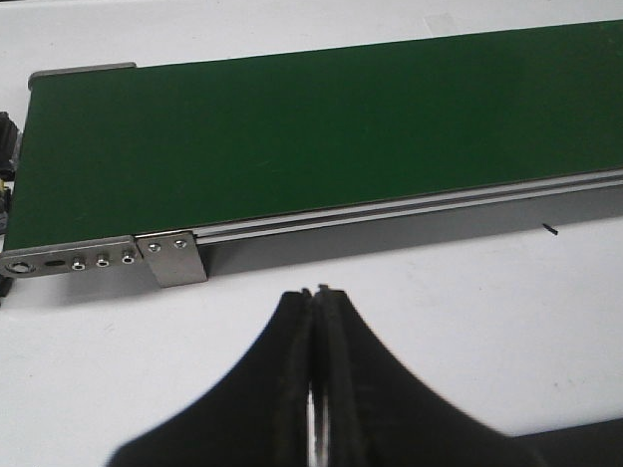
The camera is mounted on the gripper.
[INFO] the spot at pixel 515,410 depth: 32.4 cm
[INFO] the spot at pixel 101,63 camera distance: 47.2 cm
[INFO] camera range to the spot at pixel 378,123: 35.1 cm
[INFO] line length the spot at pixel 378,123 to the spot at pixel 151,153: 16.1 cm
